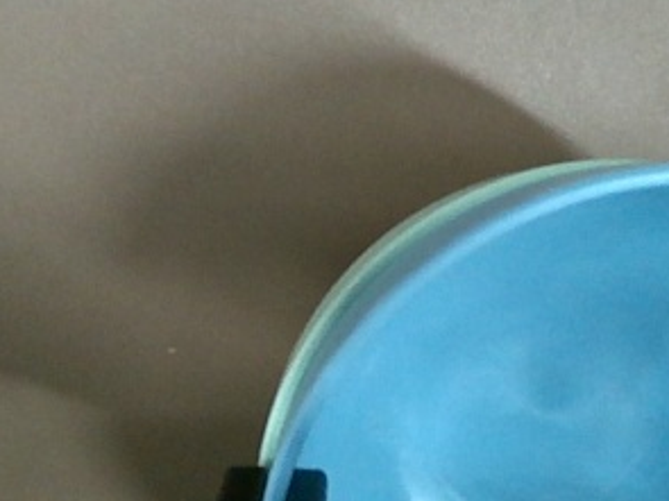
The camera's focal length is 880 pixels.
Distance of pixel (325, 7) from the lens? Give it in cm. Approximately 19.1 cm.
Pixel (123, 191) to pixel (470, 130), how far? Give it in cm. Approximately 8.1 cm.
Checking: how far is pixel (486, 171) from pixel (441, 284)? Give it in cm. Approximately 3.8 cm.
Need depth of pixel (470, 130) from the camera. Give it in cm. Approximately 20.6 cm.
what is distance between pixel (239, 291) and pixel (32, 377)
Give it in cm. Approximately 5.2 cm.
